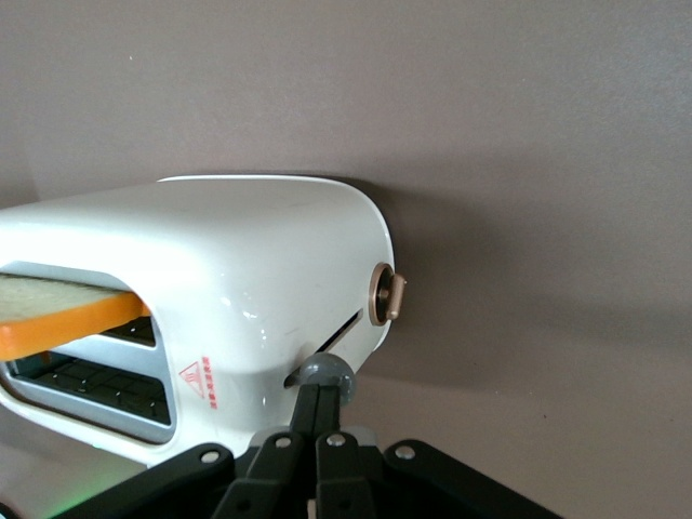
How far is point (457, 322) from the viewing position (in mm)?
292

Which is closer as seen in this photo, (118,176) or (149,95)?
(149,95)

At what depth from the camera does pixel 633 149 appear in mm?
224

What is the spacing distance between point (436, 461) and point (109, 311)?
5.89 inches

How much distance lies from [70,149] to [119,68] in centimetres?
10.7

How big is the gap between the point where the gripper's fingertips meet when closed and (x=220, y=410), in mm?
47

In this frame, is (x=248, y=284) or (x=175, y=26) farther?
(x=175, y=26)

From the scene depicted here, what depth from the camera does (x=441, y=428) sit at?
0.32 m

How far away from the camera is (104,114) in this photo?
0.37 meters

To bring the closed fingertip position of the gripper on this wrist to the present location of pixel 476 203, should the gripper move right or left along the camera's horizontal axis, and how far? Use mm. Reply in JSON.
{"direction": "right", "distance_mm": 90}

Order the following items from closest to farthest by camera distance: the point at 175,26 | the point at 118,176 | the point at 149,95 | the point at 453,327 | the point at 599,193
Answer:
the point at 599,193
the point at 453,327
the point at 175,26
the point at 149,95
the point at 118,176

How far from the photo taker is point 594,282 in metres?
0.25

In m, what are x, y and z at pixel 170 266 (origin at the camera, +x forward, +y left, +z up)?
(0.162, 0.070, -0.002)

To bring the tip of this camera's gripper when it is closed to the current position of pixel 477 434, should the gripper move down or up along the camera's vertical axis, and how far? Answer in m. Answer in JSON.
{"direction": "down", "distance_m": 0.077}

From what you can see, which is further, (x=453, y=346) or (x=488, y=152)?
(x=453, y=346)

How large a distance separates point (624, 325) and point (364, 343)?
0.517 feet

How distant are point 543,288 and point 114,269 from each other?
0.24 m

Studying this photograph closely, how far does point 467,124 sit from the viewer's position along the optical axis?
0.25 metres

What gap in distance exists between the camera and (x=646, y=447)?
0.27 m

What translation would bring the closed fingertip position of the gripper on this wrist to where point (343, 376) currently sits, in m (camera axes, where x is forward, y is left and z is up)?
(0.011, -0.007, 0.007)

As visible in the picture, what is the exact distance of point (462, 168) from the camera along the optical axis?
0.860 feet

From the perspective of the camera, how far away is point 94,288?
0.613 feet

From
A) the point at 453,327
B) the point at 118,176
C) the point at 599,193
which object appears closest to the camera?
the point at 599,193

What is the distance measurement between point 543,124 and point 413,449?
0.675 ft

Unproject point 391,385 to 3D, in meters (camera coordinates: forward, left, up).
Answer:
(0.329, -0.032, -0.099)

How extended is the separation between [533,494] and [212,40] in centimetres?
41.2

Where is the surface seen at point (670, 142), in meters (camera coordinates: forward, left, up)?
(0.217, -0.168, 0.062)
